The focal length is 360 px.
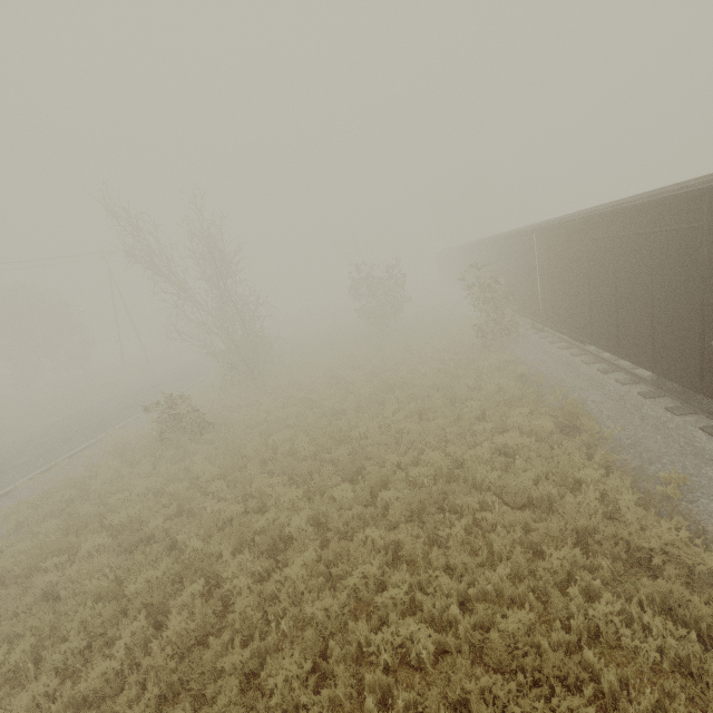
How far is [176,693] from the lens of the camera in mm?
5238

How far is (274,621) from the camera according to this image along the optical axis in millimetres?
5992

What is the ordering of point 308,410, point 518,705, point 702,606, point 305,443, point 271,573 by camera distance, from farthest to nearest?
point 308,410 → point 305,443 → point 271,573 → point 702,606 → point 518,705

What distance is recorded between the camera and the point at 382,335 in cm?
2572

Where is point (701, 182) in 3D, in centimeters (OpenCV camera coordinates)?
(612, -310, 633)

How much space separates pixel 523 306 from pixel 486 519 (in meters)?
11.7

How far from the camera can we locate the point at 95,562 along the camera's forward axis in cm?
755

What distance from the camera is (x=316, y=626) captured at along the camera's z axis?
566 centimetres

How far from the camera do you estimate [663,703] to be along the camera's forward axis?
392cm

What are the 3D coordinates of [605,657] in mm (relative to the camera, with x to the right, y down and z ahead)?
(3184, 3853, 4559)

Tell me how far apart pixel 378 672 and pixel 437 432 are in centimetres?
647

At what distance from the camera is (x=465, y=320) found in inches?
973

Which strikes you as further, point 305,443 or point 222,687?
point 305,443

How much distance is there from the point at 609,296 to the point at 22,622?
14666 millimetres

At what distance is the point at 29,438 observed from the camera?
1897 cm

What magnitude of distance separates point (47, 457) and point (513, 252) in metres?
22.6

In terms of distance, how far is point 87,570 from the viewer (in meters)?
7.42

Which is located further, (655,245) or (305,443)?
(305,443)

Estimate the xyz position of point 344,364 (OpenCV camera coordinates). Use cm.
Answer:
(-65, 46, 1980)

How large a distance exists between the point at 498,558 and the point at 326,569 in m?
3.08

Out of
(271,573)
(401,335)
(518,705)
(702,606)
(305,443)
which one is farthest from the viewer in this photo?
(401,335)

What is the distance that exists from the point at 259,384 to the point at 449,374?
10450mm
